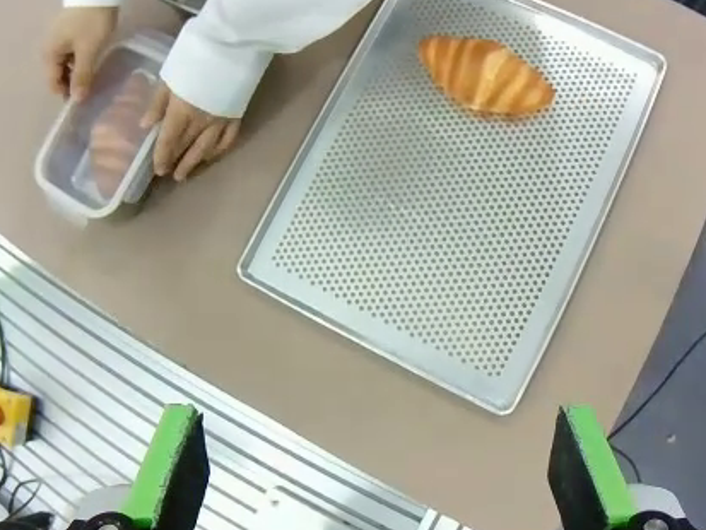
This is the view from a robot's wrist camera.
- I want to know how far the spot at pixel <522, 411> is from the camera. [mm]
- Close to 565 mm.
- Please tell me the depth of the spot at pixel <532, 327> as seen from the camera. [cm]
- About 57.1 cm.
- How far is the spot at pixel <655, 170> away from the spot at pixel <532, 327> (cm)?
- It's about 20.5 cm.
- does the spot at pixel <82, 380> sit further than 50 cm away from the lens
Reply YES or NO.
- YES
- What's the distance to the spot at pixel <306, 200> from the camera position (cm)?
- 63.2 cm or so.
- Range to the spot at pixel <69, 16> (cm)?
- Looks like 57.8 cm.
